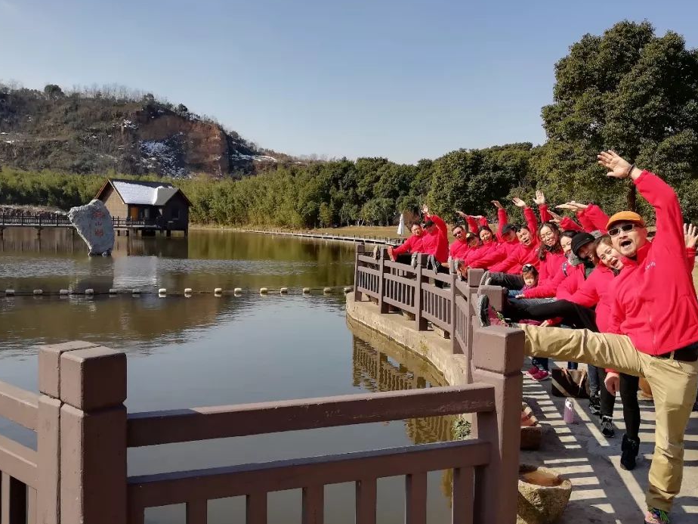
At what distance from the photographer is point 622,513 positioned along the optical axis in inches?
161

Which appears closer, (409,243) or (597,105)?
(409,243)

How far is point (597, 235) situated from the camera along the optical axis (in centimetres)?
582

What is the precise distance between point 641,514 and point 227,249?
41609 millimetres

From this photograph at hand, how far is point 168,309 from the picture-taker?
1732 cm

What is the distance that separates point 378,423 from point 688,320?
5007mm

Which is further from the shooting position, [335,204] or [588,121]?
[335,204]

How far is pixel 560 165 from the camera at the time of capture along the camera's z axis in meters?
26.1

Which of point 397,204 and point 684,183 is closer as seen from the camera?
point 684,183

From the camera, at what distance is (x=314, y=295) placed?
68.5 feet

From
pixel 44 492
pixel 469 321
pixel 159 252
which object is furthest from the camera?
pixel 159 252

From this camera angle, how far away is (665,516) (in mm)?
3778

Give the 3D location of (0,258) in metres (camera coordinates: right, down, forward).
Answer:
(-17.83, -0.19, 32.49)

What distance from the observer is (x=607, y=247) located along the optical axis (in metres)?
4.86

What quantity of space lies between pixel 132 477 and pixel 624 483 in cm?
365

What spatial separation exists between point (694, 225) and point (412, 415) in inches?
117

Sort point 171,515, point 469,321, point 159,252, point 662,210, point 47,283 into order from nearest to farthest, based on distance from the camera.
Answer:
point 662,210 < point 171,515 < point 469,321 < point 47,283 < point 159,252

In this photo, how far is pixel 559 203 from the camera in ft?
109

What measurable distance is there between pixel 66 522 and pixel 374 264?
12.8m

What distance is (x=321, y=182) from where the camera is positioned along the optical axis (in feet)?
247

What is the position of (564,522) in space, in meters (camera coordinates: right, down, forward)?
(1.39, 1.67, 4.01)

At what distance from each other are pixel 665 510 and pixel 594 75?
25536mm

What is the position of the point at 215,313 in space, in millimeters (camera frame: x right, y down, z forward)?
(-3571, 1377, 16897)
